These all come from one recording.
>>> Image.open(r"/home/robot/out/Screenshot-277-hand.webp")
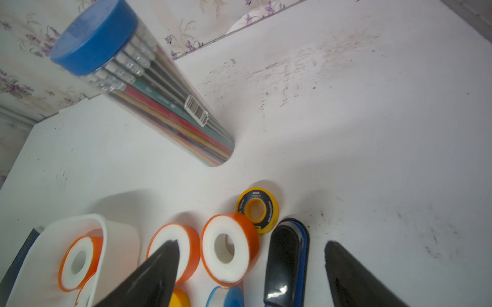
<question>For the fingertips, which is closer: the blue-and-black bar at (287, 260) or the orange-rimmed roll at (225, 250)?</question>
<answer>Nearer: the blue-and-black bar</answer>
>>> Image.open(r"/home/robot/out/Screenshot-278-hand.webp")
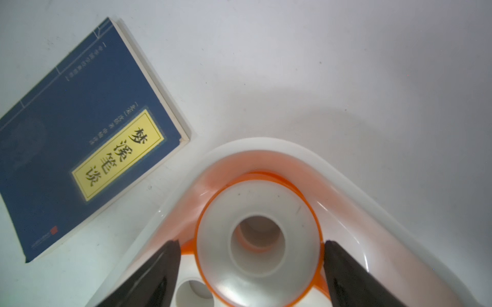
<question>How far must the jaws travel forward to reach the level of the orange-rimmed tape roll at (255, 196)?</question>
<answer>Looks like 1.3 centimeters.</answer>
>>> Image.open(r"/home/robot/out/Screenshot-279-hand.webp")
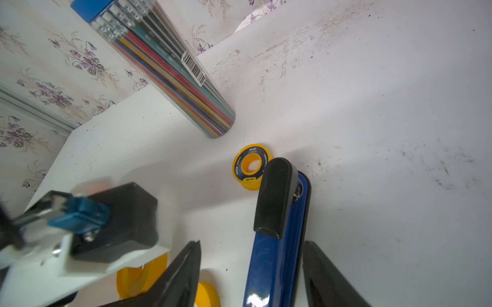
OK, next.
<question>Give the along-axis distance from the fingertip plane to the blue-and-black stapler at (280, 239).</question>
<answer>Approx. 3.0 centimeters.</answer>
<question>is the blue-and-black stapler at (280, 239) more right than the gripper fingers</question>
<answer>Yep</answer>
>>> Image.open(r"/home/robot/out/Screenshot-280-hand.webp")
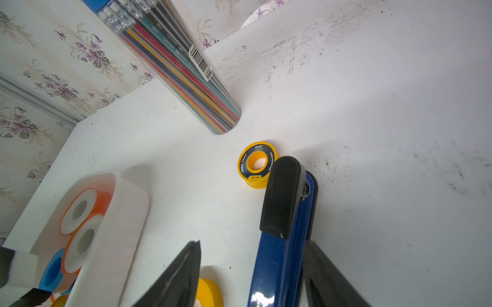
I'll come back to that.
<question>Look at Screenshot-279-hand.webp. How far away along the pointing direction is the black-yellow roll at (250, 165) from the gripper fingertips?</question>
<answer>That'd be 13.5 centimeters.</answer>
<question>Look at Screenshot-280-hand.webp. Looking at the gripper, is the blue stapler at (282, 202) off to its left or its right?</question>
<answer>Right.</answer>
